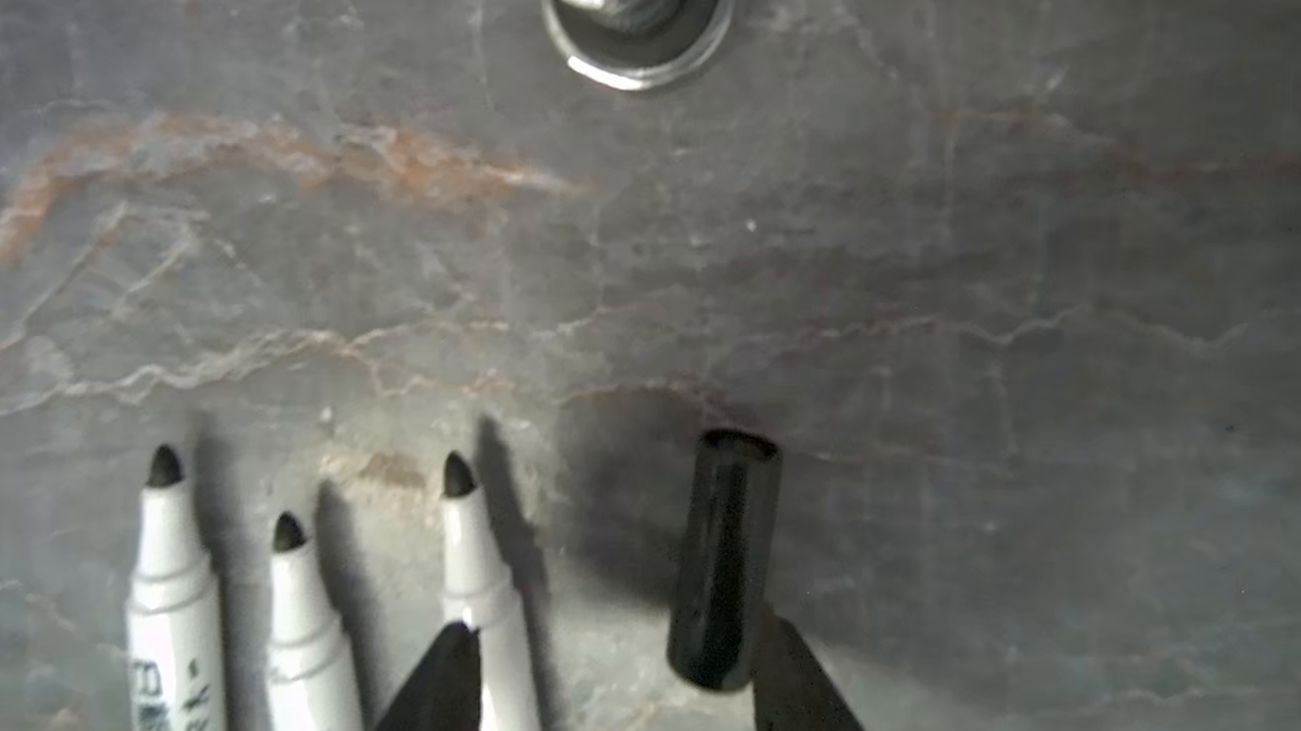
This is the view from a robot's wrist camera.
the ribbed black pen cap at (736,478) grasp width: 0.5in
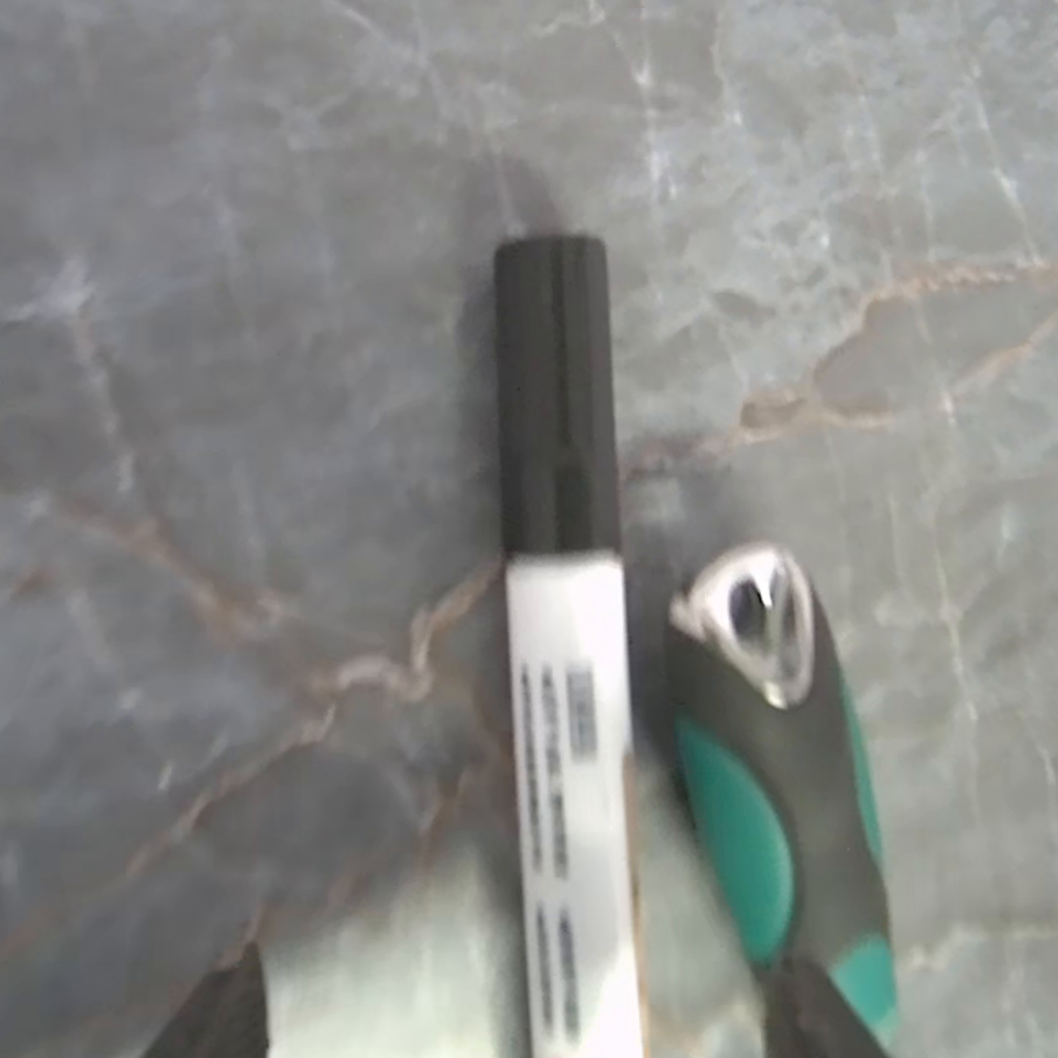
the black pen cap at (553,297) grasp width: 0.5in
